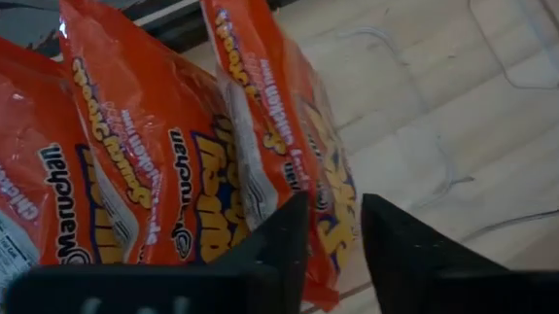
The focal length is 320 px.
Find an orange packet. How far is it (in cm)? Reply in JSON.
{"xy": [149, 101], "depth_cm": 11.4}
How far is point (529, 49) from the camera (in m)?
0.251
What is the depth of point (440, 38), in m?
0.245
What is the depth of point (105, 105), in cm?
11.0
